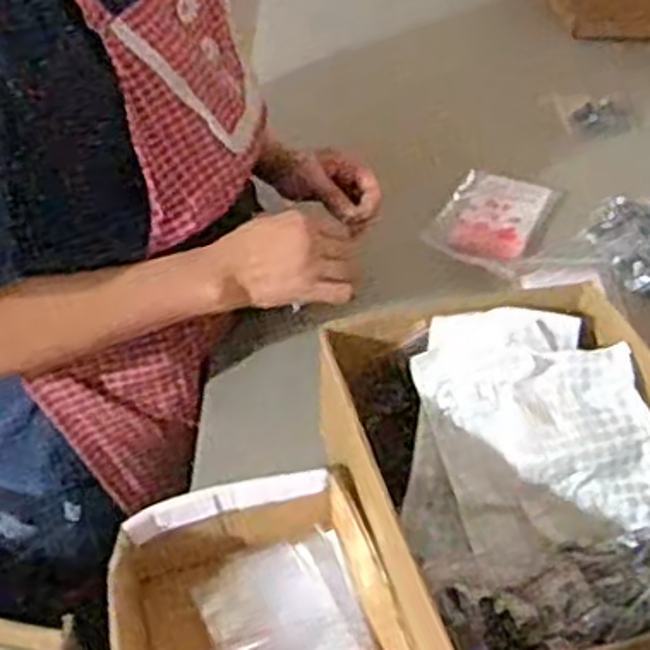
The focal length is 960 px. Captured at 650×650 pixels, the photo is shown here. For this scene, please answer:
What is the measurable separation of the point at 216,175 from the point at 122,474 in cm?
29.1

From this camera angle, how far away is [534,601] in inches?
26.35

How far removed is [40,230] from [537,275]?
51.2 centimetres

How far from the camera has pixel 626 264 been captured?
3.419ft

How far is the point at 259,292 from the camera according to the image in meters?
0.852

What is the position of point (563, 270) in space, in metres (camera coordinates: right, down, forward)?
(0.254, -0.058, 0.999)

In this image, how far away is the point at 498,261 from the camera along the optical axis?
1.050 metres

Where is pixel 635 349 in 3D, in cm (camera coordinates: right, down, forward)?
(26.1, 2.1, 78.5)

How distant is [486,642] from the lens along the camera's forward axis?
63.3 cm

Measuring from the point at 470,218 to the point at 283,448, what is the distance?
0.382 m

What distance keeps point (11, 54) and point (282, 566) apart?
0.422 meters

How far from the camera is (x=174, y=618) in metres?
0.725

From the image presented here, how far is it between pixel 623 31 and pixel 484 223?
1.963 ft

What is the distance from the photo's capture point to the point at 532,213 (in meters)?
1.121

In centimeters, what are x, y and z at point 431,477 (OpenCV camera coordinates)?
(8.6, 12.1, 77.0)

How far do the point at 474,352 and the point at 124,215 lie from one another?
30.5 centimetres

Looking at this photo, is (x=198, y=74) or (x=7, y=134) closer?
(x=7, y=134)

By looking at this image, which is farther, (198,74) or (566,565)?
(198,74)

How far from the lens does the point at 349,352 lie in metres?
0.823

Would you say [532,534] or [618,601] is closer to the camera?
[618,601]

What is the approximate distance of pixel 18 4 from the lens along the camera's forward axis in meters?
0.686
